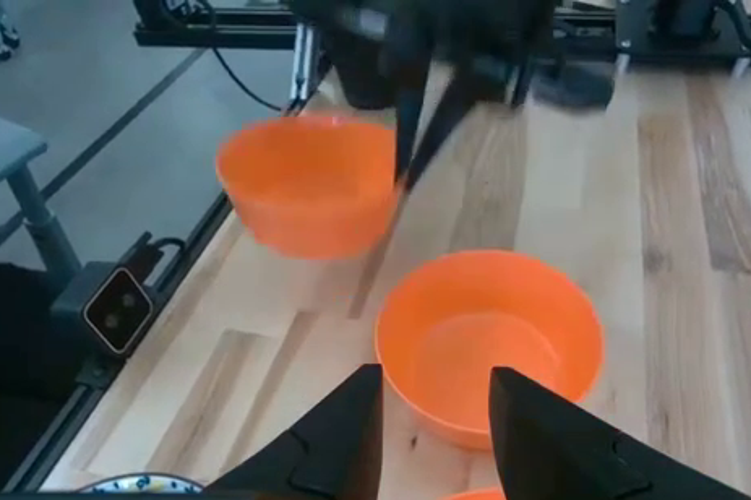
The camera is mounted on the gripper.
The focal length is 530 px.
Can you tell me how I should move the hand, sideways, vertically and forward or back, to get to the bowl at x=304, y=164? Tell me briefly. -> 6.5cm to the left, 1.6cm up and 25.5cm forward in the gripper frame.
